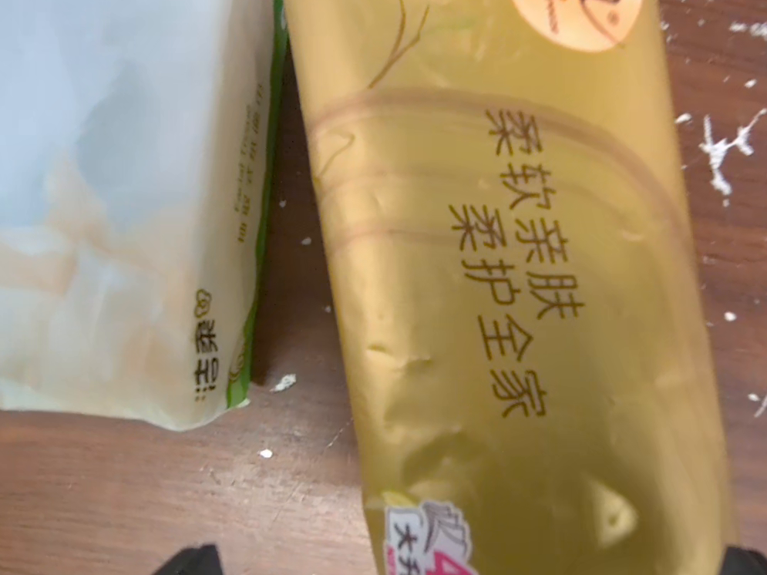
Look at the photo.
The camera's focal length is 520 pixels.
gripper-frame offset to the white box at (45, 126)?
[A] 9.1 centimeters to the left, 6.1 centimeters down and 5.3 centimeters forward
[B] 9.1 centimeters to the right, 6.1 centimeters down and 5.3 centimeters forward
[C] 9.1 centimeters to the right, 6.1 centimeters up and 5.3 centimeters forward
[D] 9.1 centimeters to the left, 6.1 centimeters up and 5.3 centimeters forward
=> [D]
